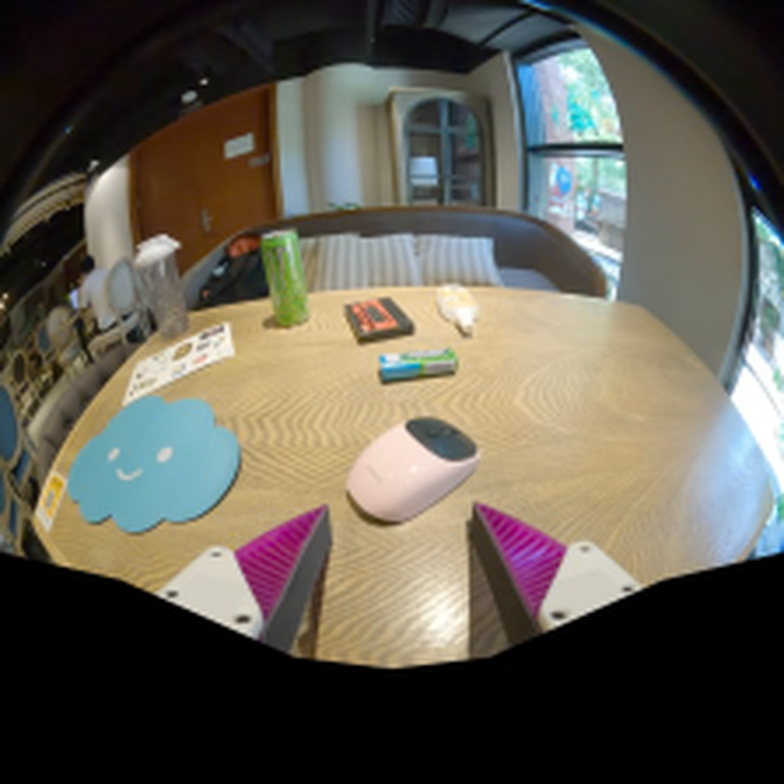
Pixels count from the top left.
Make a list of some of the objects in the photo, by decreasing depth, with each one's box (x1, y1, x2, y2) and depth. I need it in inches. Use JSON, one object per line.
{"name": "brown sofa", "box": [182, 206, 606, 308], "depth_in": 50.7}
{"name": "striped cushion", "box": [298, 231, 357, 290], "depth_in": 50.0}
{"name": "striped cushion", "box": [416, 234, 504, 287], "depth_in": 46.4}
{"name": "striped cushion", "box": [304, 234, 424, 290], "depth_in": 45.7}
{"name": "white plastic bottle", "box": [438, 284, 480, 336], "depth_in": 17.1}
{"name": "black and red box", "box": [346, 298, 413, 343], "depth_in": 17.0}
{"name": "green can", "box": [259, 231, 308, 326], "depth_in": 15.5}
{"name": "clear plastic pitcher", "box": [136, 234, 189, 340], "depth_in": 15.4}
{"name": "pink computer mouse", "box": [346, 416, 480, 522], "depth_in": 8.3}

